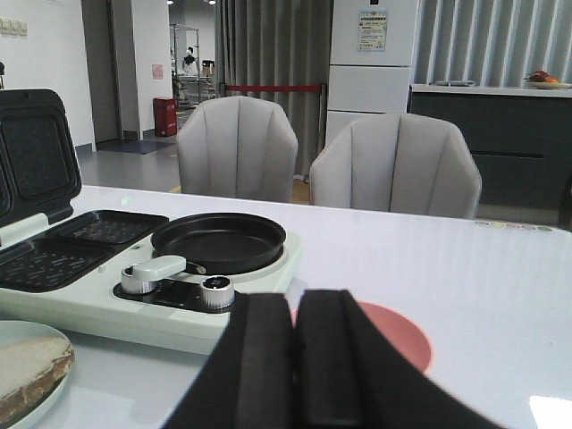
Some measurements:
Prompt: State how much farther from the camera point 397,195 is than point 56,301. I need it in centimeters. Answer in JSON.
Response: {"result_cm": 91.0}

Prompt: Distance of point 74,379 relative to point 550,407? I need it in centimeters. Answer in JSON.
Response: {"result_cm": 42.5}

Prompt: I want to know how far point 346,32 is from the camera. I need it in centimeters. Answer in JSON.
Response: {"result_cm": 309.1}

